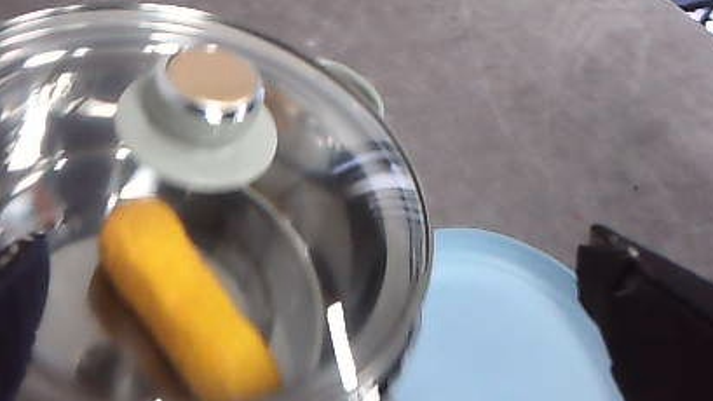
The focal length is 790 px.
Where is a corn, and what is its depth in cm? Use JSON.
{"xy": [156, 267], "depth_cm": 39.1}
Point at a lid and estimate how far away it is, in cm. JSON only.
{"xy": [67, 112], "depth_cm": 40.5}
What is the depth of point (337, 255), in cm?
43.3
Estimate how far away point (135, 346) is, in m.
0.401
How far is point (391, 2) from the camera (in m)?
0.805
